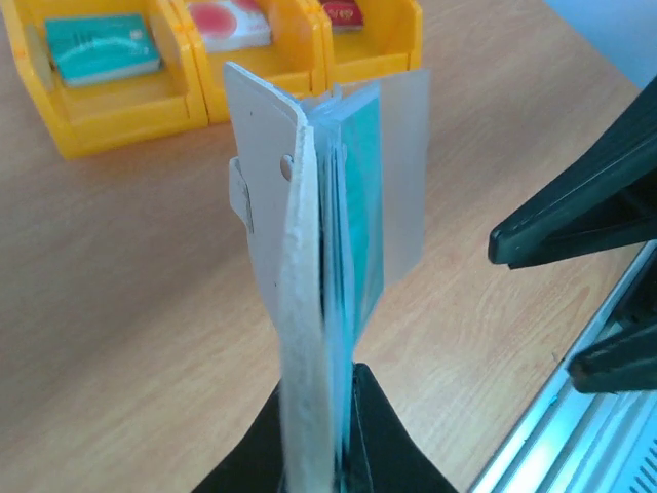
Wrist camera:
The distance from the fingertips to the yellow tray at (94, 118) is 31.4 cm.
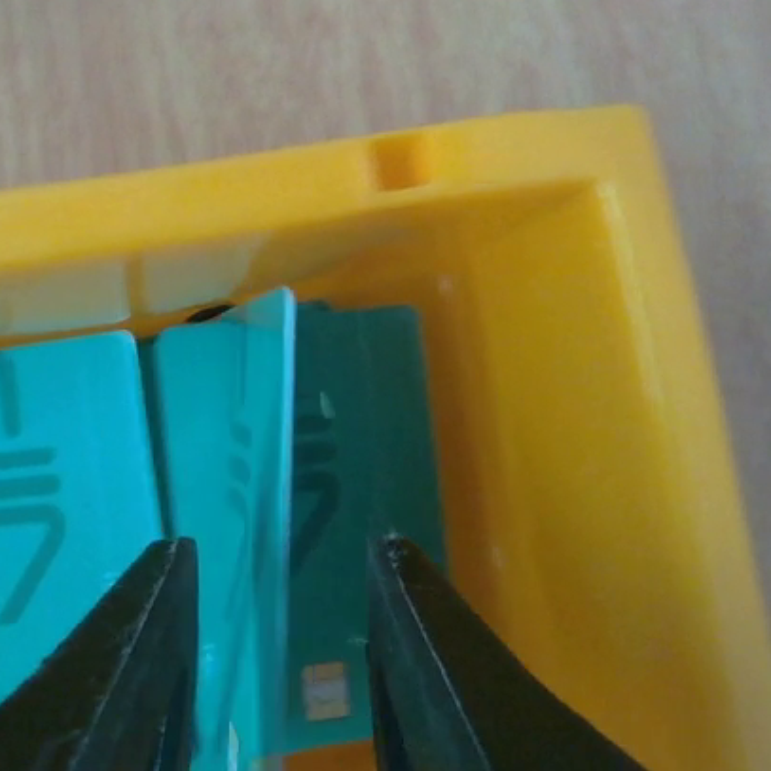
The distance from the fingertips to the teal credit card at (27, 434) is 7.7 cm.
